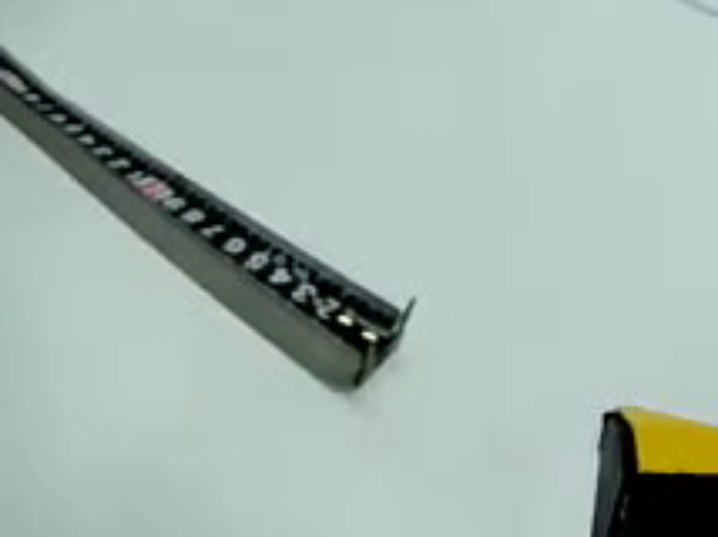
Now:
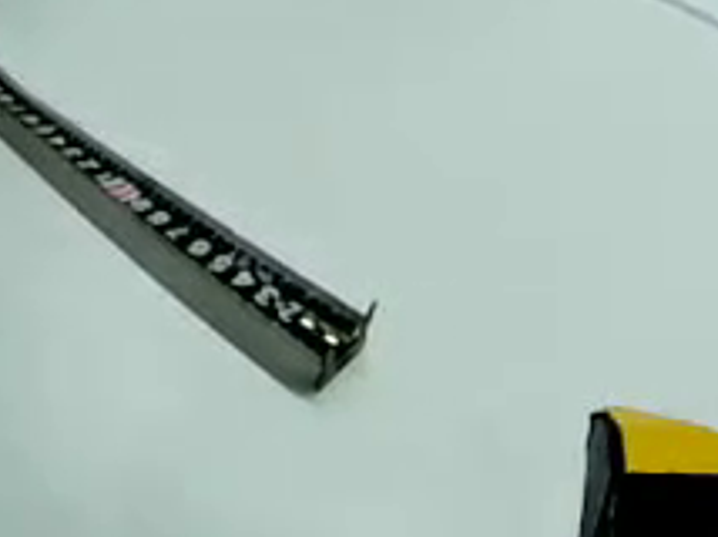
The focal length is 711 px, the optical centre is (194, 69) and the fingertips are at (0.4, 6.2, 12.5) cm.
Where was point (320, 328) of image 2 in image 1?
[358, 325]
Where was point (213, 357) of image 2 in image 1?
[246, 354]
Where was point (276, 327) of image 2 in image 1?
[315, 323]
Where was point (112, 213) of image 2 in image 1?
[143, 211]
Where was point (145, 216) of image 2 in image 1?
[179, 214]
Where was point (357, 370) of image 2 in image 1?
[395, 367]
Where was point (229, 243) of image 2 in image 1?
[265, 241]
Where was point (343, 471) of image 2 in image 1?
[371, 470]
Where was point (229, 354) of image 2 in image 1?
[265, 350]
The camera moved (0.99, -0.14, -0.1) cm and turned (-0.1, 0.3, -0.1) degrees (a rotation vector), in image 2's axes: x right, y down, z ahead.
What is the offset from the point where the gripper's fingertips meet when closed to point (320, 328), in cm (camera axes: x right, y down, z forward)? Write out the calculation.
Same point in image 1: (358, 325)
Lens distortion: too large to triangulate
Depth ≈ 20.0 cm
Right of the camera ≈ 3.7 cm
Down from the camera ≈ 7.7 cm
Offset = (right, down, depth) − fingertips = (3.7, 7.7, 20.0) − (0.4, 6.2, 12.5) = (3.3, 1.5, 7.5) cm
Between the fingers? no
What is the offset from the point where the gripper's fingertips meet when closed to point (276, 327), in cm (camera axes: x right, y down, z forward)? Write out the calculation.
Same point in image 1: (315, 323)
Lens distortion: significant, but it mostly cancels in the depth
Without the rotation = (315, 323) rotated by (0.1, -0.3, 0.1) degrees = (311, 322)
Disparity in x = 311 − 276 = 35 px
Pixels from centre = 311 − 194 = 117 px
Depth = (focal length × move right − pixels from centre × move ahead) ÷ disparity = (711 × 0.99 − 117 × (-0.1)) ÷ 35 = (703.89 − (-11.7)) ÷ 35 = 715.59 ÷ 35 = 20.4 cm
Right of the camera ≈ 2.5 cm
Down from the camera ≈ 7.8 cm
Offset = (right, down, depth) − fingertips = (2.5, 7.8, 20.4) − (0.4, 6.2, 12.5) = (2.1, 1.6, 7.9) cm
Between the fingers? no
